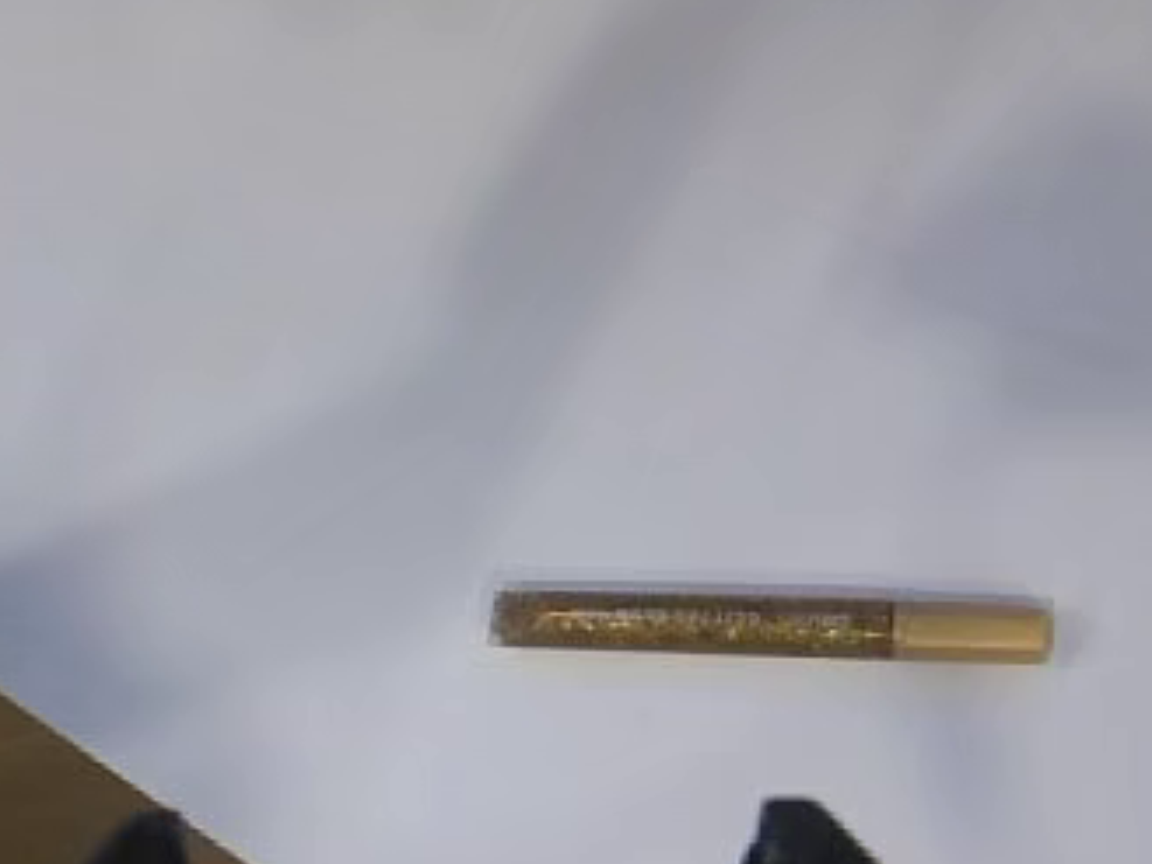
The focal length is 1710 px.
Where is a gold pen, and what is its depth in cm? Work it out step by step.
Pixel: (772, 627)
Endpoints: (491, 615), (1055, 629)
Apparent size = √((1055 - 491)² + (629 - 615)²) = 564 px
Actual size ≈ 13.1 cm
Depth = focal length × actual size / apparent size = 1710 × 13.1 / 564 = 39.7 cm
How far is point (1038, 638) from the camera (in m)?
0.376
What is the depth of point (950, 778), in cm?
38.9
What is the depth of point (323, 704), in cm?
44.9
